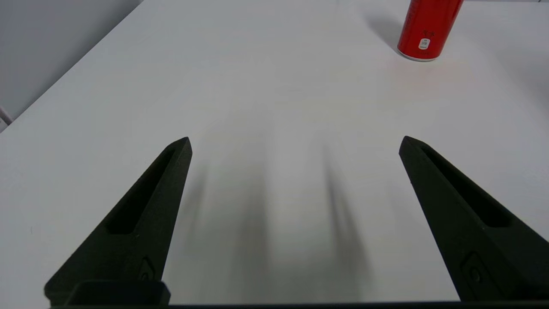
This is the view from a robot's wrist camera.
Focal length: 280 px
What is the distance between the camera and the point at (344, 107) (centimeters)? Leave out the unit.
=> 29.8
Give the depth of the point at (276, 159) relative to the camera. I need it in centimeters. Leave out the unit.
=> 24.3
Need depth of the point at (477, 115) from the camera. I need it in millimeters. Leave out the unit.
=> 289
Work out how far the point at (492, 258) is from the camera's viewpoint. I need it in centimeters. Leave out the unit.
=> 6.9
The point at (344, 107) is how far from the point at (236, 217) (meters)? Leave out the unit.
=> 0.170
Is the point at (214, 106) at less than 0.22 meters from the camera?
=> no
